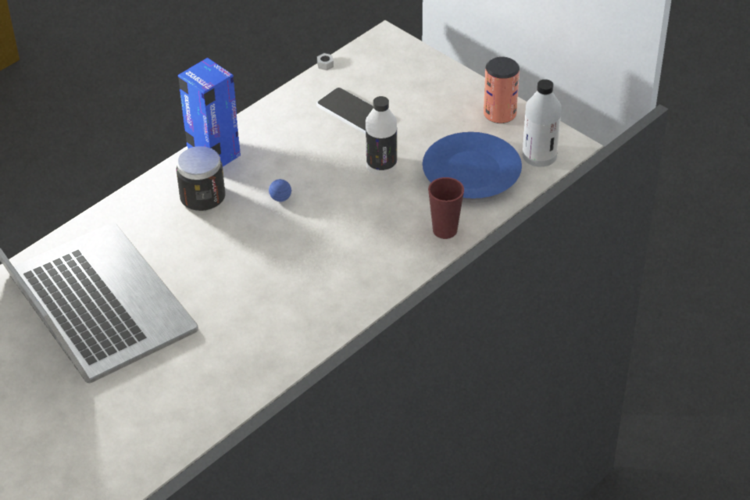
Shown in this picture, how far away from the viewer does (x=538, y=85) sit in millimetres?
2967

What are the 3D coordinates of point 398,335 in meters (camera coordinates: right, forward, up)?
(0.038, 2.609, -0.140)

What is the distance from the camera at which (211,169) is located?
2.935 meters

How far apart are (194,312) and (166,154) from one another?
1769 mm

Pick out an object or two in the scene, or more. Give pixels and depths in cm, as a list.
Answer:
- cup (445, 206): 286.5 cm
- plate (473, 162): 307.6 cm

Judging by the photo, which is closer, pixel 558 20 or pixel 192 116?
pixel 192 116

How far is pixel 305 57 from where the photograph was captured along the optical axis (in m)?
4.822

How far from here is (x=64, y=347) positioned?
2.606 meters

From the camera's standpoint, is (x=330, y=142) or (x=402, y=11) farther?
(x=402, y=11)

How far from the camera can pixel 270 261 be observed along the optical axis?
2899 mm

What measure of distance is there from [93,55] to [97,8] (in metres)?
0.234

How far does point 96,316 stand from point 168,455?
333 mm

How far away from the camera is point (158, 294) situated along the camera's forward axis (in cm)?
282.6

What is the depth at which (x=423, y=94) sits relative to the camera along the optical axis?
3.229 metres

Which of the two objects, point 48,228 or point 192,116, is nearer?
point 192,116

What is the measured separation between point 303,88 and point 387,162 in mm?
315

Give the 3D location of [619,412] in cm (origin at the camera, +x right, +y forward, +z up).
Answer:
(54.4, 355.7, -36.3)

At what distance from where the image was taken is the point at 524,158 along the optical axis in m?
3.083
